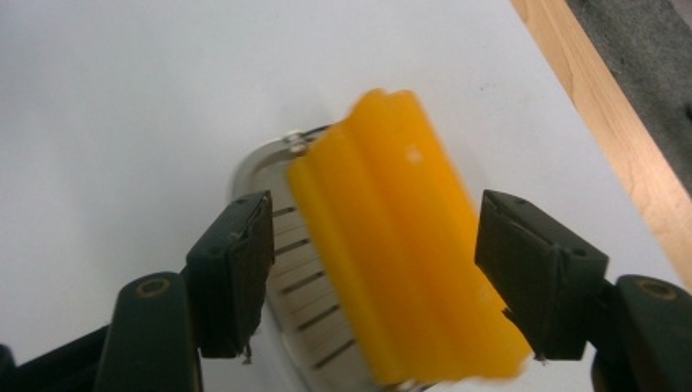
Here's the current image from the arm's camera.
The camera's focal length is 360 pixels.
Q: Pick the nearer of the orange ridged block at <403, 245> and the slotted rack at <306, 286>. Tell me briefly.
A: The orange ridged block is closer to the camera.
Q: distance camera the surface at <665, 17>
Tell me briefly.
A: Depth: 978 mm.
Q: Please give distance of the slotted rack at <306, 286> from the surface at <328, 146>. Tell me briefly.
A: Approximately 73 mm.
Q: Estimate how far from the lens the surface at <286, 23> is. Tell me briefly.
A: 224 mm from the camera.
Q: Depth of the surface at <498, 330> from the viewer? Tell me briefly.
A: Its depth is about 132 mm.
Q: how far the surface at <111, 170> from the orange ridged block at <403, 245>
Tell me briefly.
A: About 164 mm, straight-line.
